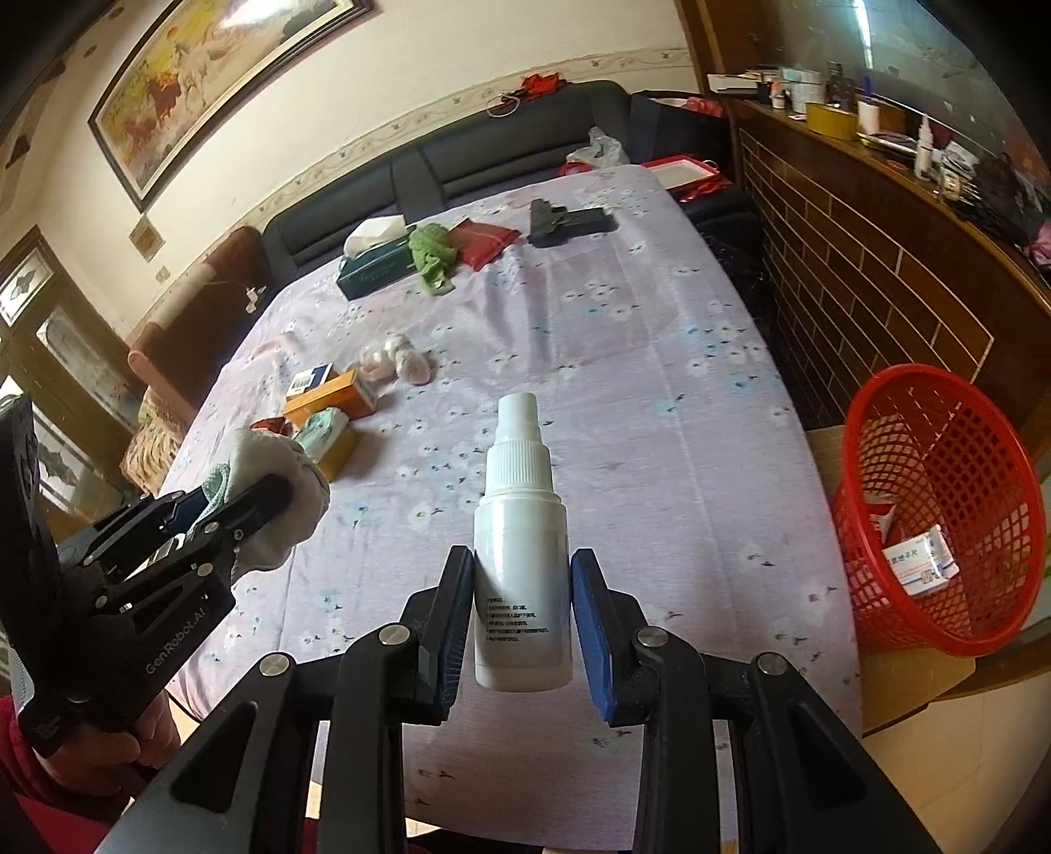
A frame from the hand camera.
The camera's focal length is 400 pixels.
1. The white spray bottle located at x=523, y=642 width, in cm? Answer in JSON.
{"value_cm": 2.6}
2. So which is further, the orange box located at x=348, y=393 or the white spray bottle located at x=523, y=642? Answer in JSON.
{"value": "orange box"}
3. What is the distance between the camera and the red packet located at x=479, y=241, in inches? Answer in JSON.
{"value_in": 20.4}
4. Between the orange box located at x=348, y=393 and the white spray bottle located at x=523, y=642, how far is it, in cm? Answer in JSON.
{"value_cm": 34.1}
